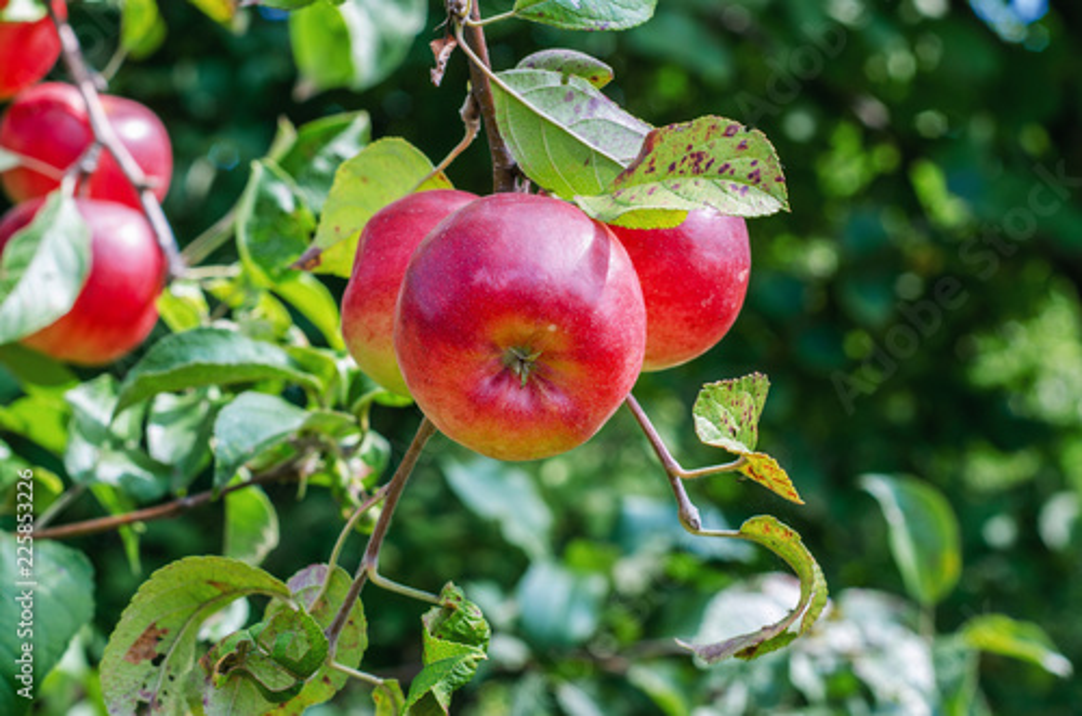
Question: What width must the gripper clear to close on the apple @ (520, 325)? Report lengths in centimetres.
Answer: Something like 6.7 cm.

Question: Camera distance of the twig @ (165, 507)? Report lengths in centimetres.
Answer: Its depth is about 57.1 cm.

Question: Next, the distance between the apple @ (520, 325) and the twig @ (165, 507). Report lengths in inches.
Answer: About 8.7 in, straight-line.

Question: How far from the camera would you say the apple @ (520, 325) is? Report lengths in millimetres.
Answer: 404 mm from the camera.

